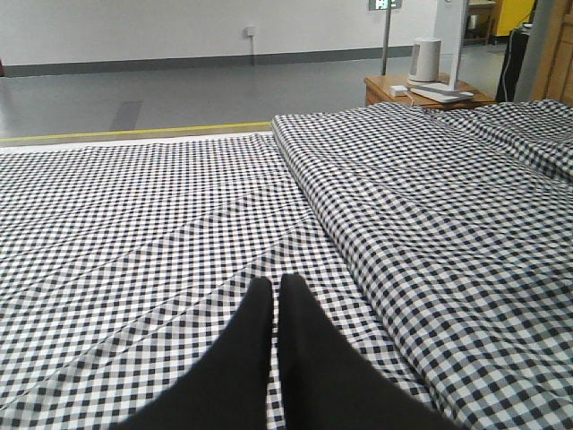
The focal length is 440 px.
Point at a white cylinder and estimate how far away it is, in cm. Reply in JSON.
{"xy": [424, 67], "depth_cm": 195.5}
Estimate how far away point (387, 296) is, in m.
0.686
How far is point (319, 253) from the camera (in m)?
0.880
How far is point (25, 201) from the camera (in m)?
1.112
